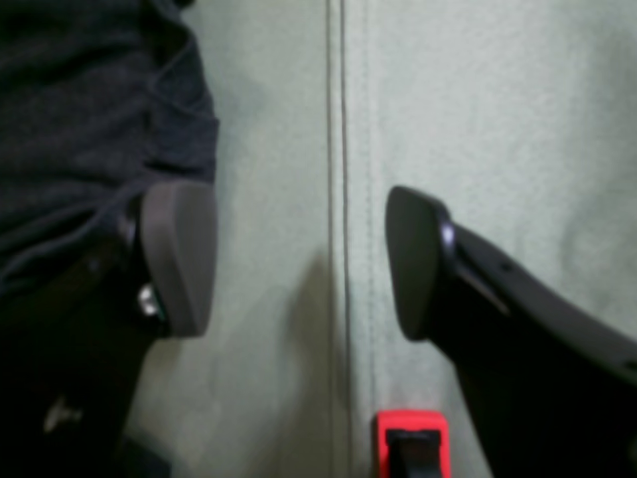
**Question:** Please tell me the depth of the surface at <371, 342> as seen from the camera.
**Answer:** 160 millimeters

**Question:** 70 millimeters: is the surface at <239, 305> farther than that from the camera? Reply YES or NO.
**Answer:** YES

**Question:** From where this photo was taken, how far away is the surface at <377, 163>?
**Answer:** 164 millimeters

